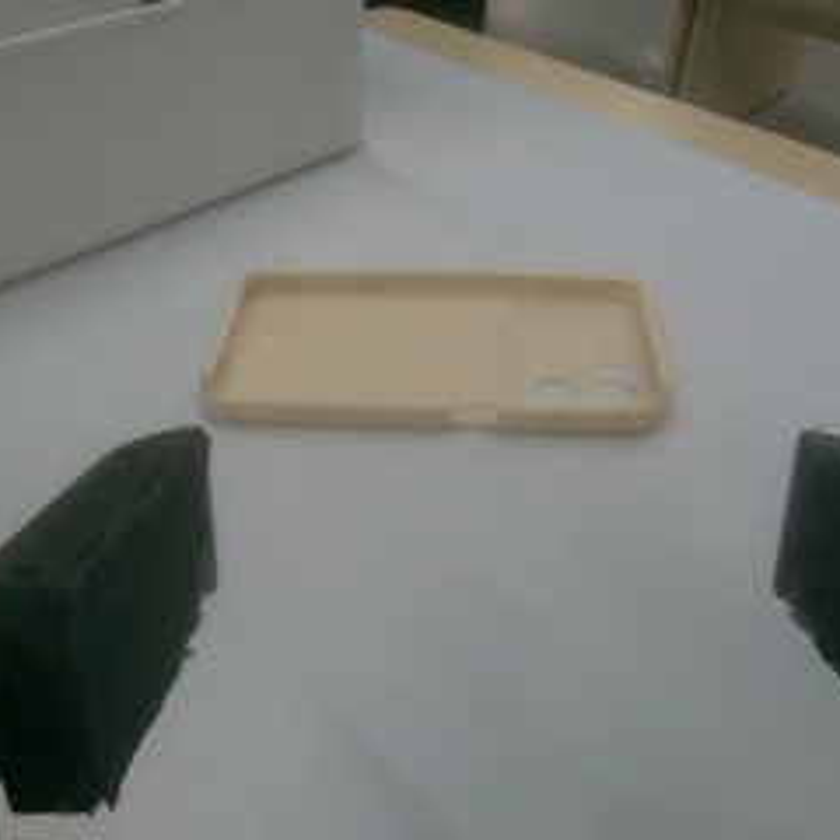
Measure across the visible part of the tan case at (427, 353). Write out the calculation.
Actual span ≈ 17.1 cm
Edge pixels: (215, 353), (663, 353)
Span in pixels = 663 - 215 = 448 px
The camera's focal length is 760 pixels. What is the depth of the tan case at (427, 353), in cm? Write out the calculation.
Distance = focal length * actual span / span in pixels = 760 * 17.1 / 448 = 29.0 cm
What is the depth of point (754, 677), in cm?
20.0
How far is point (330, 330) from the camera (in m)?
0.30
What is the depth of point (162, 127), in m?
0.33
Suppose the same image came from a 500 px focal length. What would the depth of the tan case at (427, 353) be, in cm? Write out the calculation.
Distance = focal length * actual span / span in pixels = 500 * 17.1 / 448 = 19.1 cm
